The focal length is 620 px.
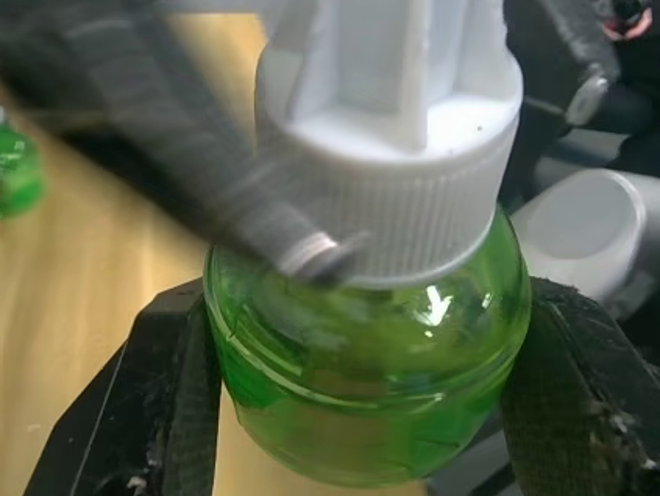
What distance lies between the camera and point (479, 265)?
0.071m

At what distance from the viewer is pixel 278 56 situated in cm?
6.0

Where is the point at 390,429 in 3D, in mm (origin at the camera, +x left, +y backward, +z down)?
(-7, -73, 21)

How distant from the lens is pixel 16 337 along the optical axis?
10.45 inches

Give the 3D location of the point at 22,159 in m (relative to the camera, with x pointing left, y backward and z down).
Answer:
(0.153, -0.299, -0.044)

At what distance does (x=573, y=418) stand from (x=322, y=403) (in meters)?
0.027

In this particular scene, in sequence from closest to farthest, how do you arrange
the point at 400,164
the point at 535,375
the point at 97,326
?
the point at 400,164, the point at 535,375, the point at 97,326

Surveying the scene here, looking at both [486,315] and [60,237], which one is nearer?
[486,315]

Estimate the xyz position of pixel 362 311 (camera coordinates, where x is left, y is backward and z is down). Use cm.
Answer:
(-0.3, -6.6, 0.7)

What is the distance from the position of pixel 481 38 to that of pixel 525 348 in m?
0.040

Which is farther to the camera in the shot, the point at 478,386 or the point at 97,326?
the point at 97,326

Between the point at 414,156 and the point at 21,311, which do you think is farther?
the point at 21,311

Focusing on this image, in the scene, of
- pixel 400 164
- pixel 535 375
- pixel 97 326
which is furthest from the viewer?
pixel 97 326

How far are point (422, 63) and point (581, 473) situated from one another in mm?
46

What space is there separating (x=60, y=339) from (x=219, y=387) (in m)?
0.212

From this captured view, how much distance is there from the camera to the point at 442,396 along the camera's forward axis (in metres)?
0.072

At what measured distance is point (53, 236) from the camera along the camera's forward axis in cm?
31.5

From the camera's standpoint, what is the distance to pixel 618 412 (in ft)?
0.207

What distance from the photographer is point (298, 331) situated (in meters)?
0.068

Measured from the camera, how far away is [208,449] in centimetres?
7.4

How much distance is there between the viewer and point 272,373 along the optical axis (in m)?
0.072

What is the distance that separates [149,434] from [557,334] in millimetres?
46

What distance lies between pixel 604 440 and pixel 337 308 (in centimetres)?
3.0
